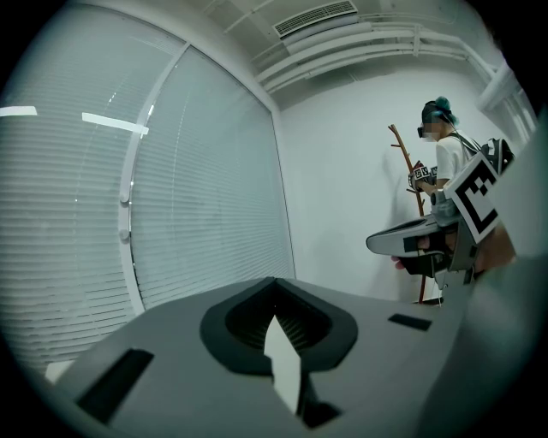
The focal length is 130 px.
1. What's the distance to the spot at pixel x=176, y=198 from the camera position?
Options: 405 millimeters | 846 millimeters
405 millimeters
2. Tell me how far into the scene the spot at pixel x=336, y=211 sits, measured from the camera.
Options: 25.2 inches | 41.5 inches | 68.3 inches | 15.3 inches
41.5 inches
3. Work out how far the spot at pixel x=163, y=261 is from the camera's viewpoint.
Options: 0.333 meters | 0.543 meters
0.333 meters
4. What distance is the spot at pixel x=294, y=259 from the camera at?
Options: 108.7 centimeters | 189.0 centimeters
108.7 centimeters
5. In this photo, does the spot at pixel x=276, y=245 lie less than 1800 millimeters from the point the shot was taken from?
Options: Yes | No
Yes
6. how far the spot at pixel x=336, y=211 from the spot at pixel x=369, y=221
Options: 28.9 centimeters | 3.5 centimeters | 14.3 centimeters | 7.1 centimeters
28.9 centimeters
